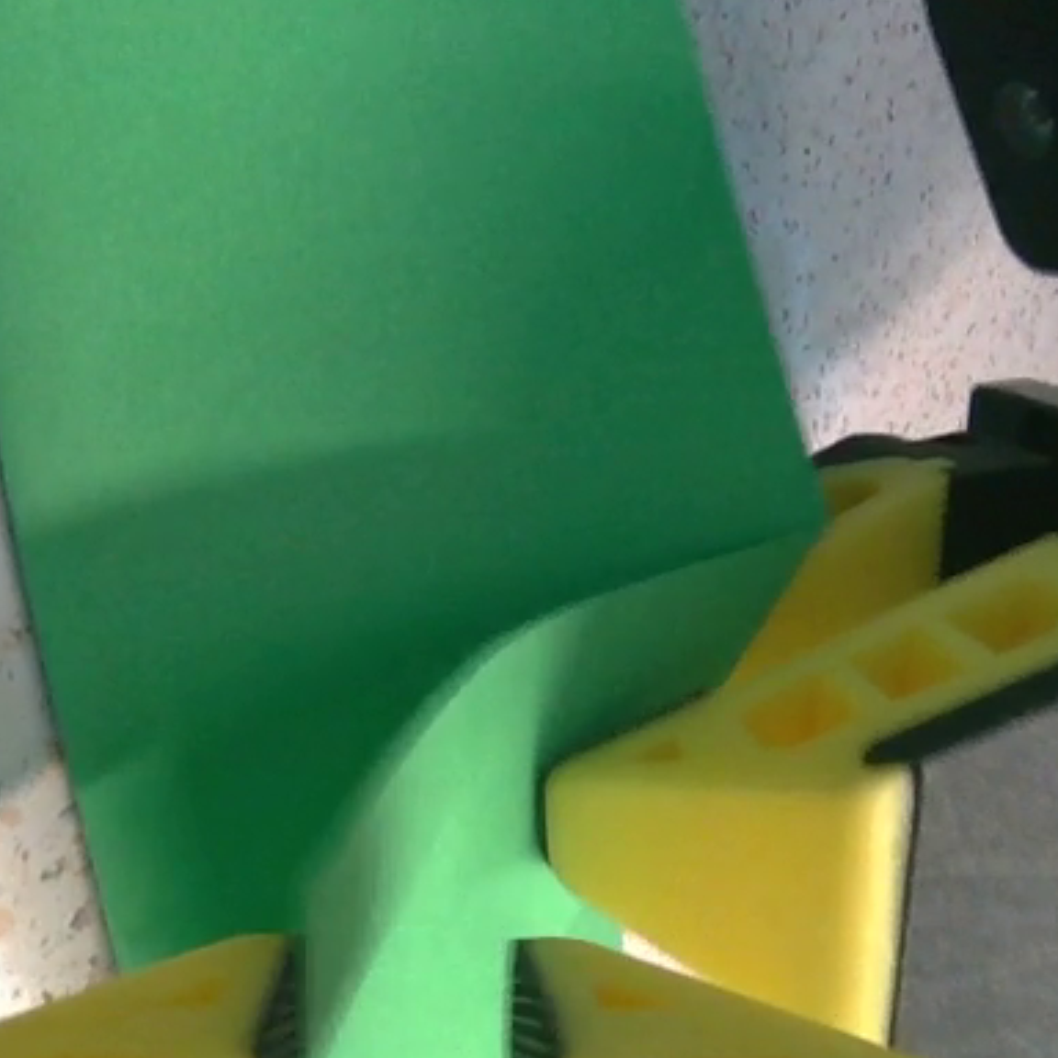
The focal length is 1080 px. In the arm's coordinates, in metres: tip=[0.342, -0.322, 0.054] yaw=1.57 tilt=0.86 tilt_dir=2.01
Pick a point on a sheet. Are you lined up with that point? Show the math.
Sheet: at (343, 351)
Where the gripper would land if it went straight down: (172, 874)
Gap right in the image ≈ 0.025 m
Gap up in the image ≈ 0.058 m
Image right, in the arm's axes = (cos(yaw), sin(yaw)) = (cos(1.57), sin(1.57)) = (0.001, 1.000)
Image up, in the arm's axes = (-sin(yaw), cos(yaw)) = (-1.000, 0.001)
Move = gap right * image right + gap up * image up = 0.025 * (0.001, 1.000) + 0.058 * (-1.000, 0.001) = (-0.058, 0.025) m
New position = tip + move = (0.342, -0.322) + (-0.058, 0.025) = (0.284, -0.297) m
Length of the move = sqrt((-0.058)^2 + 0.025^2) = 0.063 m
Lined up (within 0.02 m)? 0.063 >= 0.02, so no
